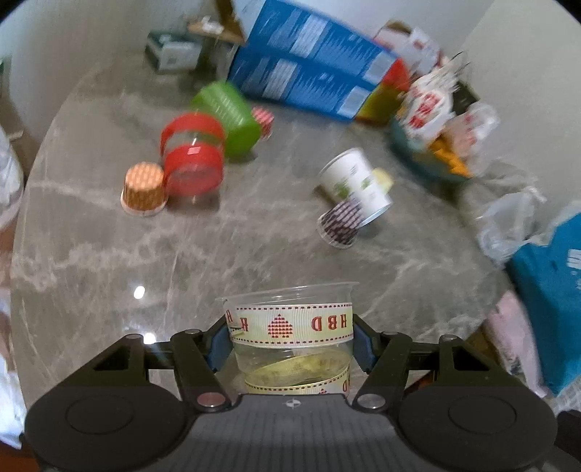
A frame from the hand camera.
Input: which one is more distant the surface at (346, 105) or the spot near (229, 116)
Output: The surface at (346, 105).
Input: What's the depth to the spot near (354, 185)? Roughly is fine.
Output: Its depth is about 289 millimeters.
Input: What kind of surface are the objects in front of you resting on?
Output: A grey, marble-look tabletop
Input: Between the marble table near (254, 247) and the spot near (354, 185), how far is it? Roughly is fine.
Output: Around 133 millimeters.
Input: At what distance from the camera does the marble table near (254, 247) appear? Roughly is fine.
Output: It's 245 millimeters away.
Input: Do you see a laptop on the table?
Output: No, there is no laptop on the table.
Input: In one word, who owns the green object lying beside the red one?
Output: Unknown
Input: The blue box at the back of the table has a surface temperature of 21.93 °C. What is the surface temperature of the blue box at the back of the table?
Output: It is 21.93 °C.
